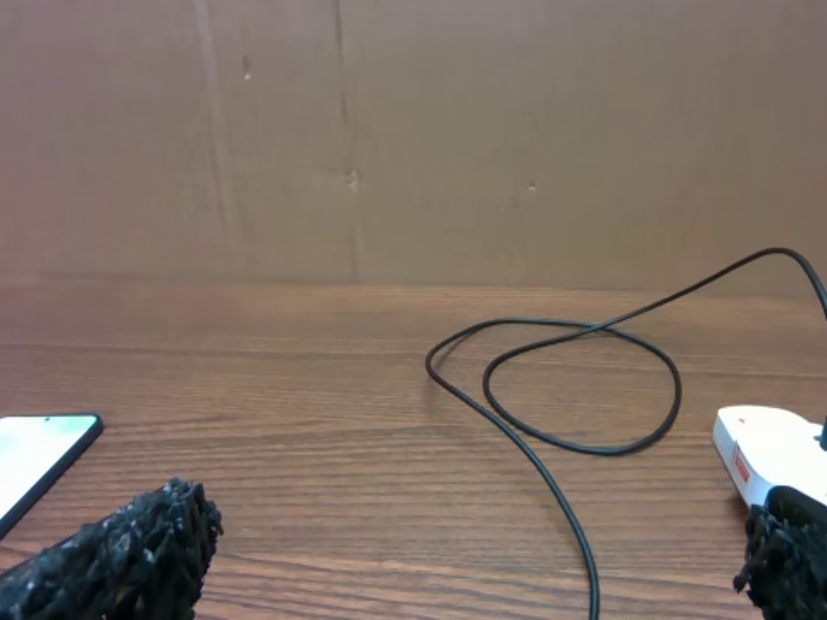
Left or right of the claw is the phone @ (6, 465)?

That's left.

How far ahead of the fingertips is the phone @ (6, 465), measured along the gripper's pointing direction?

Approx. 20.4 centimetres.

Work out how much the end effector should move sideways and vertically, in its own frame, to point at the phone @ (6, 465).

It's 30.9 centimetres left and 16.6 centimetres down.

